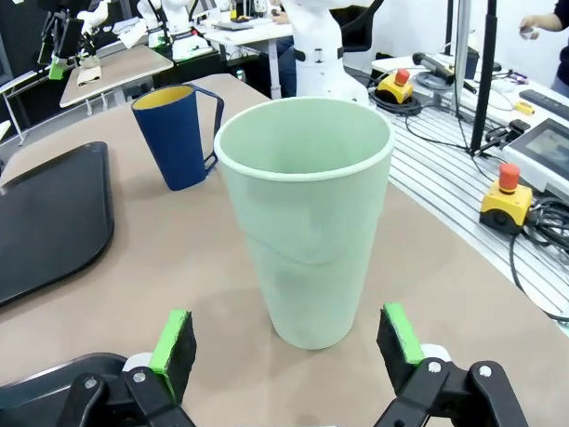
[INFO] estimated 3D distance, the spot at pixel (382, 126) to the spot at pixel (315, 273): 3 in
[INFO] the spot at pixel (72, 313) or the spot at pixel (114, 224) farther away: the spot at pixel (114, 224)
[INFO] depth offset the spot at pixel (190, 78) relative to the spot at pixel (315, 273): 55 in
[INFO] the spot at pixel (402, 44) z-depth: 101 in
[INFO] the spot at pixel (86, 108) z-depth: 136 in
